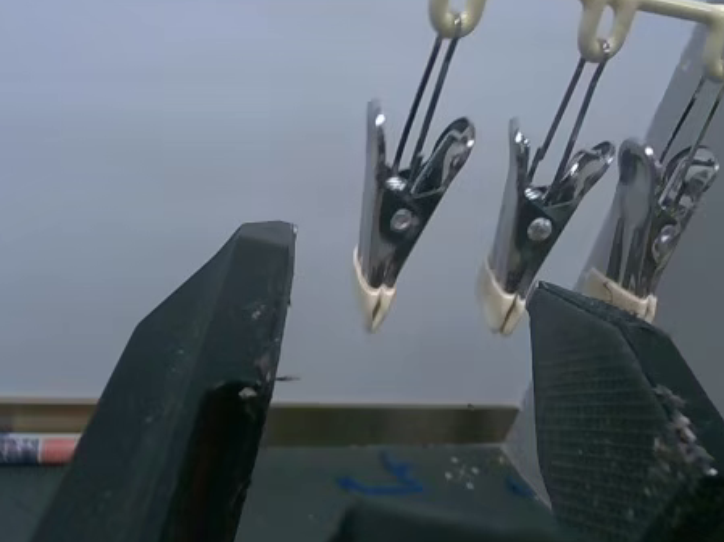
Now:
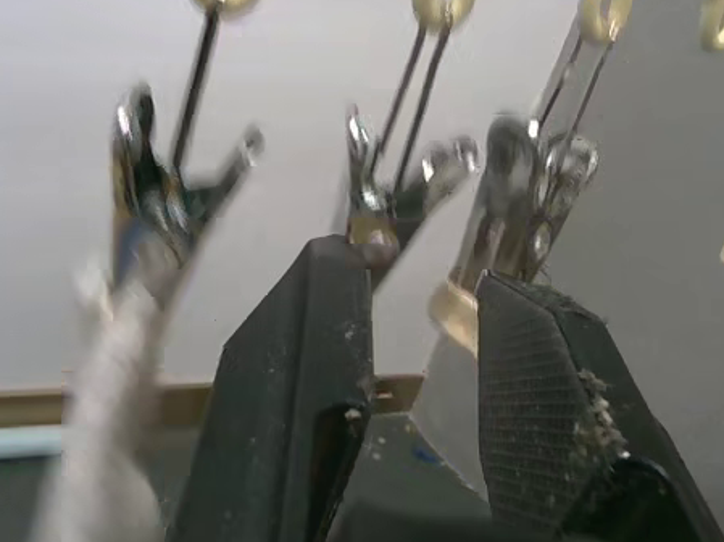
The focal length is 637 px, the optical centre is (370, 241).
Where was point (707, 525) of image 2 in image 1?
on the gripper
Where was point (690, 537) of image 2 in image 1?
on the gripper
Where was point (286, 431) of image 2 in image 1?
on the gripper
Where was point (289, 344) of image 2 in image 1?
on the gripper
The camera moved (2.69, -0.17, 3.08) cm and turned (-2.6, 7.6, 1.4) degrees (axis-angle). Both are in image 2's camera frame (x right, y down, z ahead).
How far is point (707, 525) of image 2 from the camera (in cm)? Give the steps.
In image 1: it moves with the camera, so can't triangulate
Depth by eye: about 6.3 cm
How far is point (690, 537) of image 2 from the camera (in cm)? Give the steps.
In image 1: it moves with the camera, so can't triangulate
Depth by eye: about 6.2 cm
